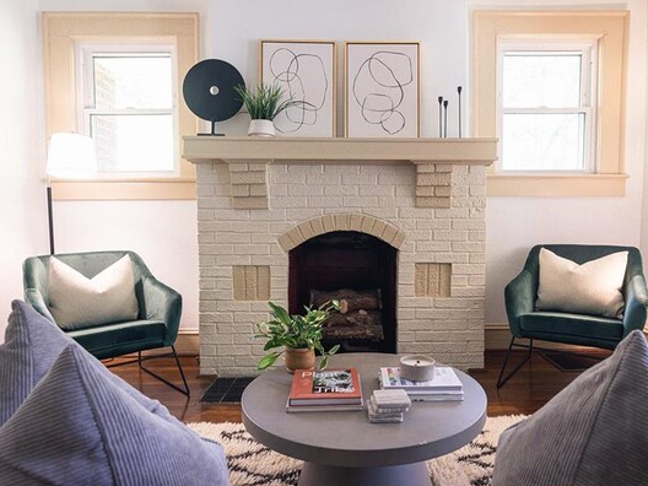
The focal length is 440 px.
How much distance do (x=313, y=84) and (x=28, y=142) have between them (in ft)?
6.74

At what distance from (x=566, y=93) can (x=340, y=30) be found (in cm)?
179

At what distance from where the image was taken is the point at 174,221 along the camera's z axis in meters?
3.36

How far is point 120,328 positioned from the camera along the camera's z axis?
2.51 metres

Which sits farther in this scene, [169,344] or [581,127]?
[581,127]

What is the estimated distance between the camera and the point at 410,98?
301 cm

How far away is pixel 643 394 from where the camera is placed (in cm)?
56

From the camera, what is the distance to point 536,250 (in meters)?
3.04

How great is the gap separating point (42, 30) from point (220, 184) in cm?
185

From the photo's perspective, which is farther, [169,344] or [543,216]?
[543,216]

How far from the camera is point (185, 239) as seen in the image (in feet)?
11.0

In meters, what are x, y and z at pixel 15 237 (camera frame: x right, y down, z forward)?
(-2.09, -0.04, 3.12)

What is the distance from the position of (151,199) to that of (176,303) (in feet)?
3.49

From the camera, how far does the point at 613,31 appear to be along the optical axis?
10.3 ft

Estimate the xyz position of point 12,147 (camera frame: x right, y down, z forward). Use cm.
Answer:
(-209, -64, 308)

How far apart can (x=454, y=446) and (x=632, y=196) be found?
2.88 metres

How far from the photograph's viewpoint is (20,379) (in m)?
0.76

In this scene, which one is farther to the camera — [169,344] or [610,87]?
[610,87]

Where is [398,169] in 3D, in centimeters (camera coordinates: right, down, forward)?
(49, -48, 290)

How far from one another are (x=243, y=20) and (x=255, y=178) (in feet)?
3.75

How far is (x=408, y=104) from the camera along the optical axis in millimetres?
3014
